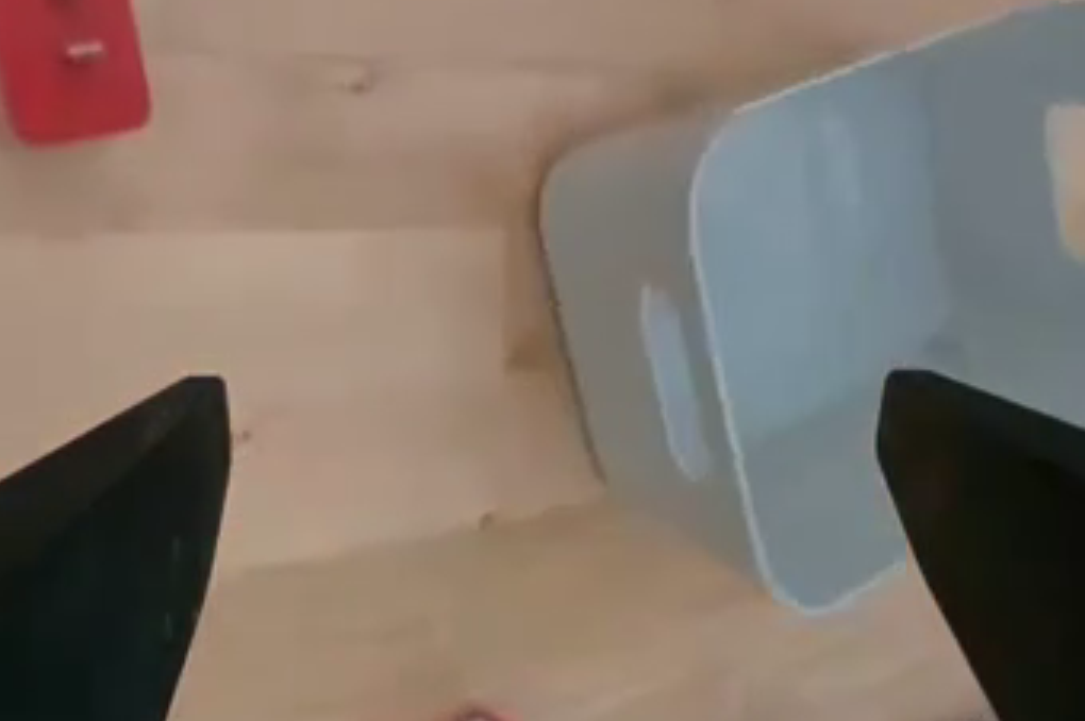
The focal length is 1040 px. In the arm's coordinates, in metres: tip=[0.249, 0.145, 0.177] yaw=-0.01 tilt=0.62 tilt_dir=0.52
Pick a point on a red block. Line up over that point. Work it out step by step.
Red block: pixel (59, 27)
Going straight down, the gripper lands at: (124, 273)
Error right in the picture ≈ -0.026 m
Error up in the picture ≈ 0.054 m
Picture right, in the arm's axes = (cos(yaw), sin(yaw)) = (cos(-0.01), sin(-0.01)) = (1.000, -0.010)
Picture up, in the arm's axes = (-sin(yaw), cos(yaw)) = (0.010, 1.000)
Move = error right · picture right + error up · picture up = -0.026 · (1.000, -0.010) + 0.054 · (0.010, 1.000) = (-0.025, 0.054) m
Target = tip + move = (0.249, 0.145) + (-0.025, 0.054) = (0.224, 0.199) m
Distance to move = √((-0.025)² + 0.054²) = 0.060 m
Lined up already (within 0.02 m)? 0.060 ≥ 0.02, so no
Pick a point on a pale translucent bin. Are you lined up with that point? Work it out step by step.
Pale translucent bin: pixel (895, 298)
Going straight down, the gripper lands at: (124, 273)
Error right in the picture ≈ 0.290 m
Error up in the picture ≈ -0.023 m
Picture right, in the arm's axes = (cos(yaw), sin(yaw)) = (cos(-0.01), sin(-0.01)) = (1.000, -0.010)
Picture up, in the arm's axes = (-sin(yaw), cos(yaw)) = (0.010, 1.000)
Move = error right · picture right + error up · picture up = 0.290 · (1.000, -0.010) + (-0.023) · (0.010, 1.000) = (0.290, -0.026) m
Target = tip + move = (0.249, 0.145) + (0.290, -0.026) = (0.539, 0.119) m
Distance to move = √(0.290² + (-0.026)²) = 0.291 m
Lined up (within 0.02 m)? 0.291 ≥ 0.02, so no
